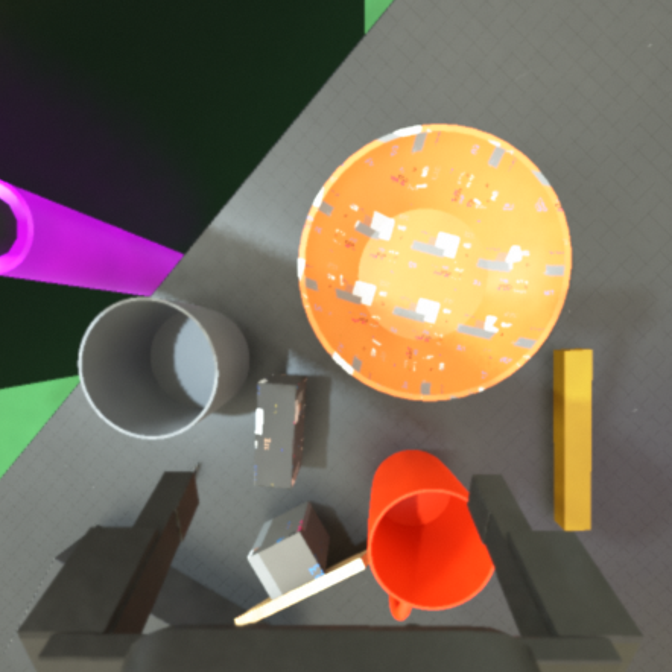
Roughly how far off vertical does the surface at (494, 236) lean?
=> roughly 44 degrees
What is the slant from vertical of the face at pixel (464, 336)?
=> roughly 45 degrees
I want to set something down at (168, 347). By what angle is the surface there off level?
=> roughly 0 degrees
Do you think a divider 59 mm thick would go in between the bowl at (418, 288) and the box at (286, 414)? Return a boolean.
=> false
